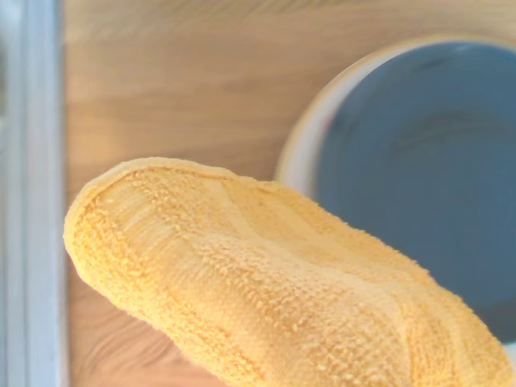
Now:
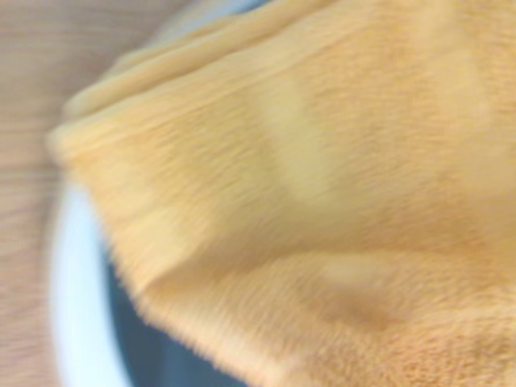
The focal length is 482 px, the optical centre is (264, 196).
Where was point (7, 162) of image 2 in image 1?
[258, 119]
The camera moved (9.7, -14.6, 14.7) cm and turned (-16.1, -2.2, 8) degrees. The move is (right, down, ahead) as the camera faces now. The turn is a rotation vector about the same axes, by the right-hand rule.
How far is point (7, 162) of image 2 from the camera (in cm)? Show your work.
Same point in image 1: (258, 119)
Lens distortion: small
With the camera's turn undone = (258, 119) rotated by (16.1, 2.2, -8) degrees = (255, -30)
Disparity in x = 255 - 7 = 248 px
Pixels from centre = 255 - 264 = -9 px
Depth = (focal length × move right - pixels from centre × move ahead) / disparity = (482 × 9.7 - (-9) × 14.7) / 248 = (4675.4 - (-132.3)) / 248 = 4807.7 / 248 = 19.4 cm
